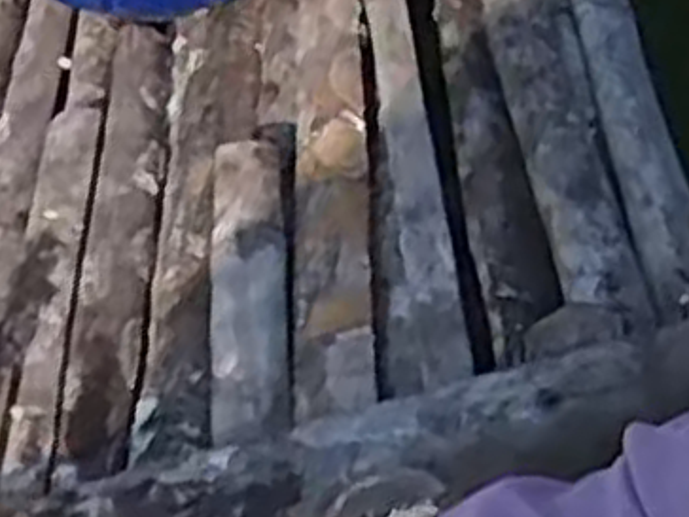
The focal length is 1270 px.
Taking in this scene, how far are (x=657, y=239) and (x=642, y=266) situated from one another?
2.0 cm

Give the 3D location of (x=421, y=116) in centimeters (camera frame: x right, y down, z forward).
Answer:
(4.7, -8.7, 77.8)

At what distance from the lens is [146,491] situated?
61.6 cm

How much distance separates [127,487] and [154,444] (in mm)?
58

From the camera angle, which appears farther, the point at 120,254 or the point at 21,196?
the point at 21,196

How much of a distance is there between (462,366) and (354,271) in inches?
3.65

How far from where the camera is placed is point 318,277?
0.709 metres

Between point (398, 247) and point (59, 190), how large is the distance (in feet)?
0.749

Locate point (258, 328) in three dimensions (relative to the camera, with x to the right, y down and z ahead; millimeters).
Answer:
(-45, 36, 693)

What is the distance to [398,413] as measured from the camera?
0.600 metres

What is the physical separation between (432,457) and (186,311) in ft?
0.690

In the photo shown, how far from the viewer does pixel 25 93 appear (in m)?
0.935

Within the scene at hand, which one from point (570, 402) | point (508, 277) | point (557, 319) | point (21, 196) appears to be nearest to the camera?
point (570, 402)

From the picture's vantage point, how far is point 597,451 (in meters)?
0.557

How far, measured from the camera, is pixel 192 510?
60.1 cm

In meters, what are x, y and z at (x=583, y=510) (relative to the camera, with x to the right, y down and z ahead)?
(0.065, 0.068, 0.349)

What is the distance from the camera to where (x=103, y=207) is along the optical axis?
0.800m

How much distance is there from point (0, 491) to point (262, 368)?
0.469ft

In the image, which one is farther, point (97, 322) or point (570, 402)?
point (97, 322)

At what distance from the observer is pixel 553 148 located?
71.2cm

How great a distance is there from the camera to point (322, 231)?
725 mm

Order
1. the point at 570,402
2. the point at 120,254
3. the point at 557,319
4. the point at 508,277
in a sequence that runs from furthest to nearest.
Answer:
1. the point at 120,254
2. the point at 508,277
3. the point at 557,319
4. the point at 570,402
